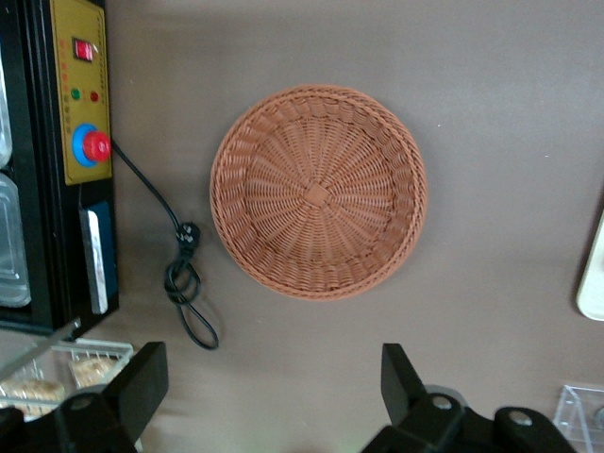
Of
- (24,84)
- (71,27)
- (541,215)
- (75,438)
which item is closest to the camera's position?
(75,438)

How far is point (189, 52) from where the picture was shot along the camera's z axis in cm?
51.5

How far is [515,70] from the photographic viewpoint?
1.546 feet

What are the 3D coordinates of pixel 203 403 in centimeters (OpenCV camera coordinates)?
(-18.7, 31.8, 67.4)

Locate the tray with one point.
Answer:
[595,274]

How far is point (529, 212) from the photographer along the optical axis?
515 mm

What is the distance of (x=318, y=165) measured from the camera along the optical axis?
51.8 cm

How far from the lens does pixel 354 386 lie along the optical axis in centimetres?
62.5

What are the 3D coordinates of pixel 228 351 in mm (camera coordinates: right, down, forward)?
(-132, 209, 637)

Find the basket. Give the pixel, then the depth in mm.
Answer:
[320,191], 526 mm

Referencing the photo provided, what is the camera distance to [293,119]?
1.665ft

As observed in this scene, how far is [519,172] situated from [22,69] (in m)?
0.630

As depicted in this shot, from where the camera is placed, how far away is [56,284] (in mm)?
488

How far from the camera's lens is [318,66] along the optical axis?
499 millimetres

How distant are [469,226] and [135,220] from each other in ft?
1.698

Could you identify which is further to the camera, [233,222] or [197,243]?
[197,243]

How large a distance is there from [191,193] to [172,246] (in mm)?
96

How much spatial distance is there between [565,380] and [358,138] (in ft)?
1.647

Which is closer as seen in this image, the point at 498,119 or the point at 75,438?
the point at 75,438
